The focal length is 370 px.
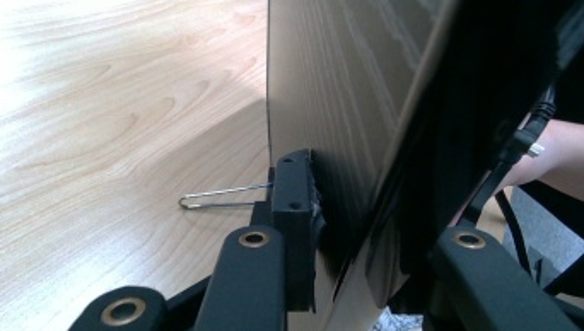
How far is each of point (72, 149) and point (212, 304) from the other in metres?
0.27

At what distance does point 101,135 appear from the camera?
0.30 metres

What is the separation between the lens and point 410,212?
2.51 inches

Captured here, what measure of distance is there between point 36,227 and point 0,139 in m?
0.08

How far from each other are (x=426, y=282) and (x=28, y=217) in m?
0.25

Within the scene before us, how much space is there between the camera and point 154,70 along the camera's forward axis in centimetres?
36.9

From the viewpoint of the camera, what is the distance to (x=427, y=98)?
0.05 metres

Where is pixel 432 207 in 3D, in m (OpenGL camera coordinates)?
(0.024, -0.007, -0.063)

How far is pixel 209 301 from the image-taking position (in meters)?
0.06

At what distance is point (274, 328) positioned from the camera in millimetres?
54

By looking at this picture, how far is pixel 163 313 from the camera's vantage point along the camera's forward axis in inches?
2.40

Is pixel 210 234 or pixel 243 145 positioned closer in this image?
pixel 210 234

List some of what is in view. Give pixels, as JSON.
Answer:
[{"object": "thin metal wire", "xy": [221, 197]}, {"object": "thin board", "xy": [349, 75]}]

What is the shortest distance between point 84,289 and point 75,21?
0.28 metres

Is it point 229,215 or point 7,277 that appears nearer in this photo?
point 7,277

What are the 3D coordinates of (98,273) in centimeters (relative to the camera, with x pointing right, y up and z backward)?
(-12.1, -6.8, -23.0)

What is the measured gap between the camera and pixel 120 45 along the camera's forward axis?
374mm

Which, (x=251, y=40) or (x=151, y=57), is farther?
(x=251, y=40)
